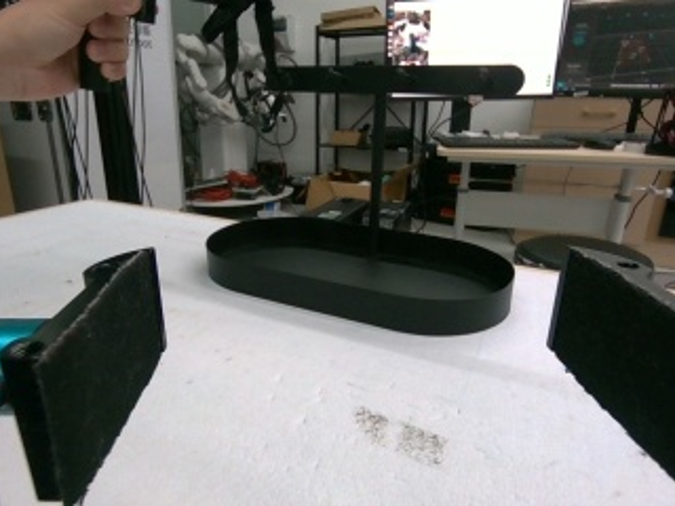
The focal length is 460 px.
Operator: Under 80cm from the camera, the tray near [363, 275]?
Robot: Yes.
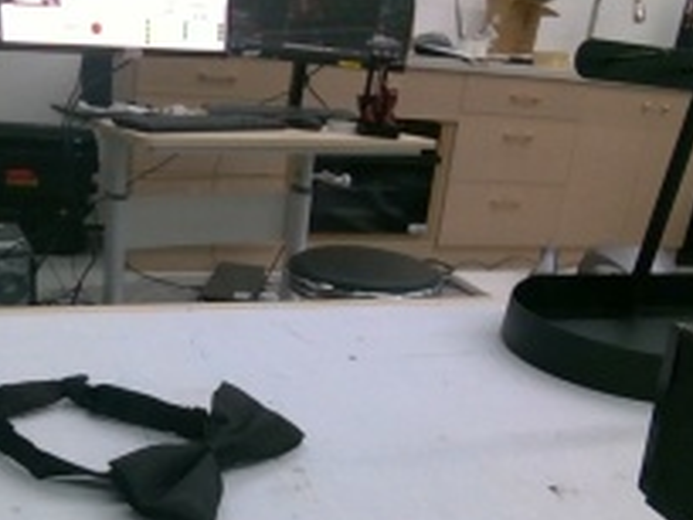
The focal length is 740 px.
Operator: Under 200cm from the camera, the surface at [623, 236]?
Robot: No.
